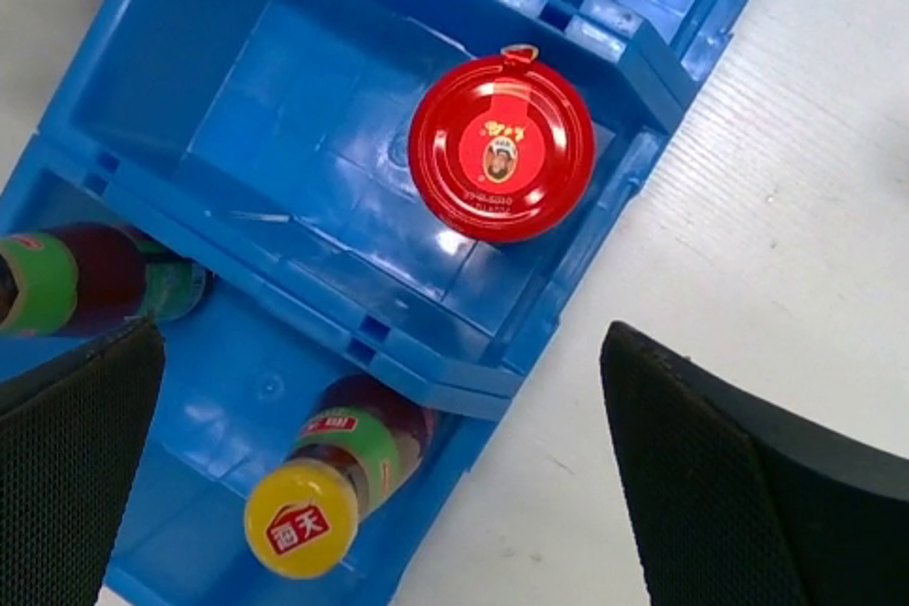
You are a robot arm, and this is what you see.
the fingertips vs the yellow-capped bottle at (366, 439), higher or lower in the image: higher
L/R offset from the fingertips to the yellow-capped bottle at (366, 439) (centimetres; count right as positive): -1.0
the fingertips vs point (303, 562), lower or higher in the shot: higher
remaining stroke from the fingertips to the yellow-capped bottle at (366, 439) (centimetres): 3.1
